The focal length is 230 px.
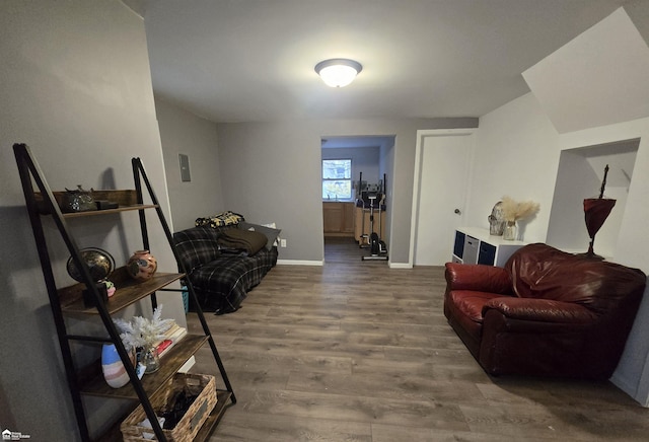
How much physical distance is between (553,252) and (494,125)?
186 centimetres

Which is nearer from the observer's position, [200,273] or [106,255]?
[106,255]

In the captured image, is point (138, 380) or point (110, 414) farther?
point (110, 414)

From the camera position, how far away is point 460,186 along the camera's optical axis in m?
3.61

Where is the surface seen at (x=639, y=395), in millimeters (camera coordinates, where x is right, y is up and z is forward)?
(1946, -1081, 1435)

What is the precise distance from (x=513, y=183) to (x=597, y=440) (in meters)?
2.22

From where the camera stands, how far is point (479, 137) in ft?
11.0

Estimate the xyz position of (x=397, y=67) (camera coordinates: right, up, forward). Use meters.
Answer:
(0.59, 1.26, 1.90)

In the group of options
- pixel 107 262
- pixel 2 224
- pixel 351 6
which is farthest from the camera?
pixel 351 6

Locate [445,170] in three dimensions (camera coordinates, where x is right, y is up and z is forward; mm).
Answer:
(1870, 775, 3582)

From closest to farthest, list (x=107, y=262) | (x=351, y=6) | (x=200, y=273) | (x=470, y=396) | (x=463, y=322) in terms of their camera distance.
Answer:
(x=107, y=262) < (x=351, y=6) < (x=470, y=396) < (x=463, y=322) < (x=200, y=273)

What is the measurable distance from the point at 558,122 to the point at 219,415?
11.0 feet

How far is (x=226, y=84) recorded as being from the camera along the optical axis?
2209mm

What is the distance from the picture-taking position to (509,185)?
2.68 meters

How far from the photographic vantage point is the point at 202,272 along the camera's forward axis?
2562mm

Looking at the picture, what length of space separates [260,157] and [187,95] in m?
1.34

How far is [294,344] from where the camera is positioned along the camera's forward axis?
2.01m

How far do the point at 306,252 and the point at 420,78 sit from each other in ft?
9.34

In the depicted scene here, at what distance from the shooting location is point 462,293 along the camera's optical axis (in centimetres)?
204

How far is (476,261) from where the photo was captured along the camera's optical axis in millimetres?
2740

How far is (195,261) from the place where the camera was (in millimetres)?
2654

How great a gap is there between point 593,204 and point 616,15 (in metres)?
1.15

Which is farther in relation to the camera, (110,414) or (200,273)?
(200,273)
